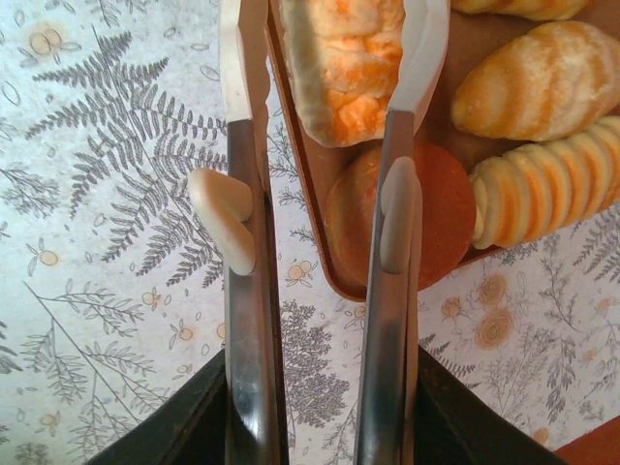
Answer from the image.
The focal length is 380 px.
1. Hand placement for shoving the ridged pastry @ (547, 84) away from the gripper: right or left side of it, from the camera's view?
left
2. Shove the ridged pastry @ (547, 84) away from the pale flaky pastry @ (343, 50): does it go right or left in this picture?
right
